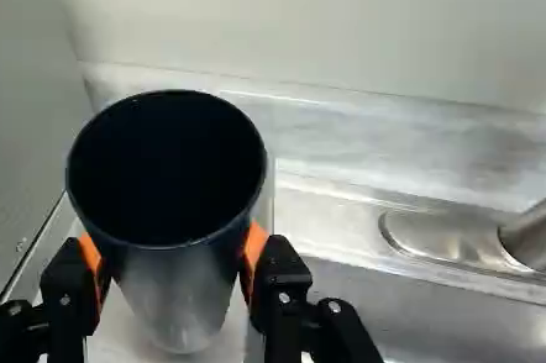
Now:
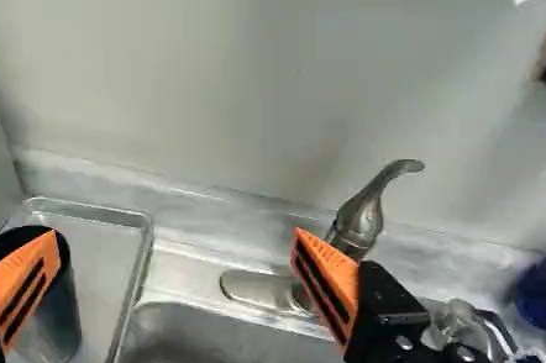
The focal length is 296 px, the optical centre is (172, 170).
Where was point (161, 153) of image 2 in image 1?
[290, 46]
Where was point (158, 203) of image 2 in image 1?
[281, 123]
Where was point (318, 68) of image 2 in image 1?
out of view
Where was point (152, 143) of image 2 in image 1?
[278, 30]
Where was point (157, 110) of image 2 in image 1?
out of view
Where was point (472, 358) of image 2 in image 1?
on the gripper
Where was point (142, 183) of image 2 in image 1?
[258, 96]
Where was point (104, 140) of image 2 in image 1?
[202, 35]
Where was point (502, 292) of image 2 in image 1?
out of view
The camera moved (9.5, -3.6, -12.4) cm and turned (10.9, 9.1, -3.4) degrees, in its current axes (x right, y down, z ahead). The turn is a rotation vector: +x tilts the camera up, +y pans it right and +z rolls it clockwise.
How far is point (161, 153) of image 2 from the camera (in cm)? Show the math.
In image 1: (290, 46)
Lens distortion: small
With the camera's turn undone = (290, 46) rotated by (-10.9, -9.1, 3.4) degrees = (238, 117)
Disparity in x = 238 - 161 = 77 px
Pixels from centre = 238 - 172 = 66 px
Depth = (focal length · move right - pixels from centre · move ahead) / disparity = (296 · 9.5 - 66 · (-12.4)) / 77 = (2812 - (-818.4)) / 77 = 3630.4 / 77 = 47.1 cm
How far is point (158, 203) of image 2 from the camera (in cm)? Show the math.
In image 1: (281, 123)
Lens distortion: small
With the camera's turn undone = (281, 123) rotated by (-10.9, -9.1, 3.4) degrees = (230, 185)
Disparity in x = 230 - 158 = 72 px
Pixels from centre = 230 - 172 = 58 px
Depth = (focal length · move right - pixels from centre · move ahead) / disparity = (296 · 9.5 - 58 · (-12.4)) / 72 = (2812 - (-719.2)) / 72 = 3531.2 / 72 = 49.0 cm
